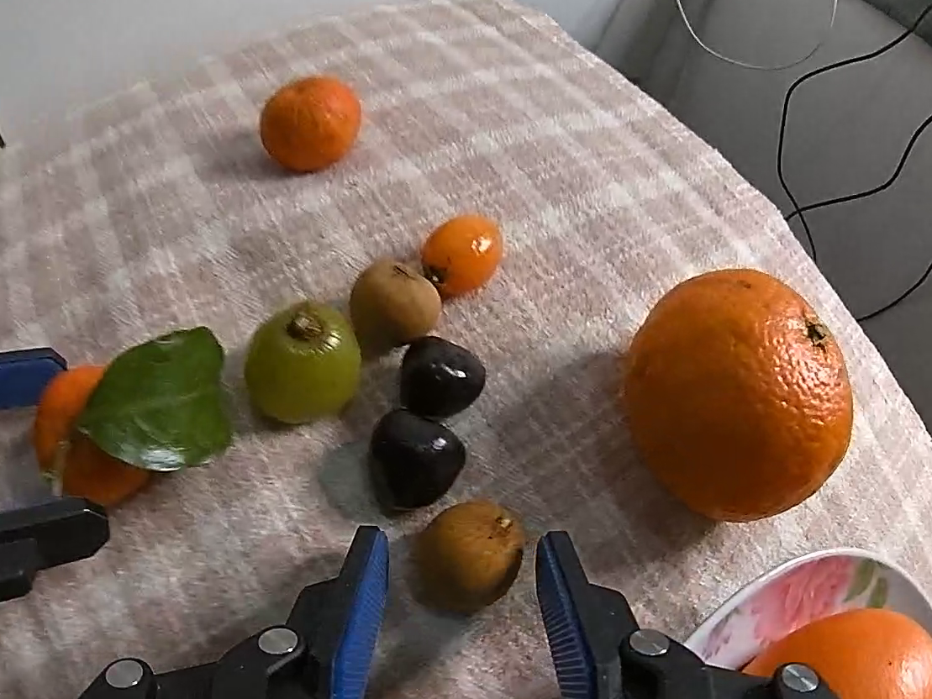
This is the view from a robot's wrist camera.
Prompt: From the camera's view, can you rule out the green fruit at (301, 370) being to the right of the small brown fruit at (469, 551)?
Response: yes

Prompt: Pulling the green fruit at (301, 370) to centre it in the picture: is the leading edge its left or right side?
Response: right

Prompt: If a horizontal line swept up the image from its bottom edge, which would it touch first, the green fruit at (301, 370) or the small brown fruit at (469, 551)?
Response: the small brown fruit

